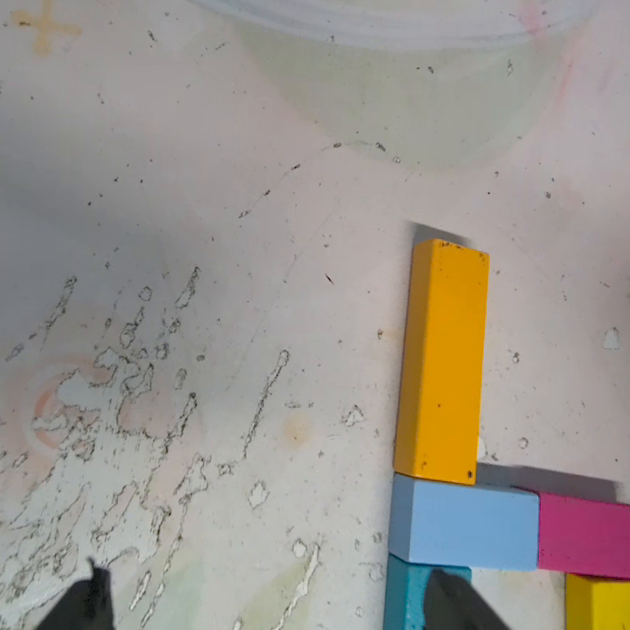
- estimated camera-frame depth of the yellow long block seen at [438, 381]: 209mm
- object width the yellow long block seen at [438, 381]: 31mm
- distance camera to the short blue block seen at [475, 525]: 206mm
